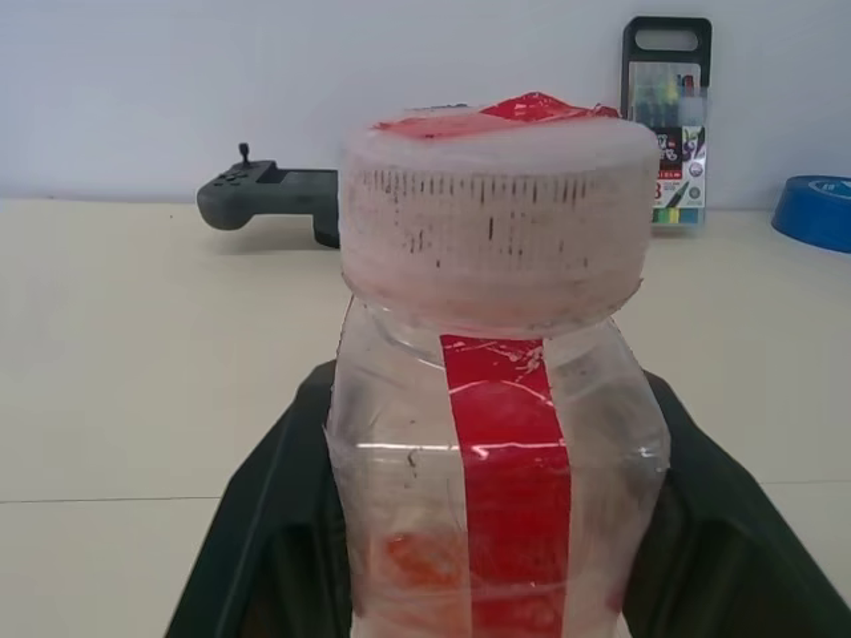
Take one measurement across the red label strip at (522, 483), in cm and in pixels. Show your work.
True size: about 1.1 cm
Edge pixels: (466, 490), (569, 479)
Size in pixels = sqrt((569 - 466)^2 + (490 - 479)^2) = 104 px
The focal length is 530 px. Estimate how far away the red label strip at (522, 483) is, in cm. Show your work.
Depth = focal length * true size / size in pixels = 530 * 1.1 / 104 = 5.6 cm
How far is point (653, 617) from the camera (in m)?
0.065
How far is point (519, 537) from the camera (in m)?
0.060
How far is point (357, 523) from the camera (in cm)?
6.3
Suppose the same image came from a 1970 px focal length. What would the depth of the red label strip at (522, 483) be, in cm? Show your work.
Depth = focal length * true size / size in pixels = 1970 * 1.1 / 104 = 20.8 cm
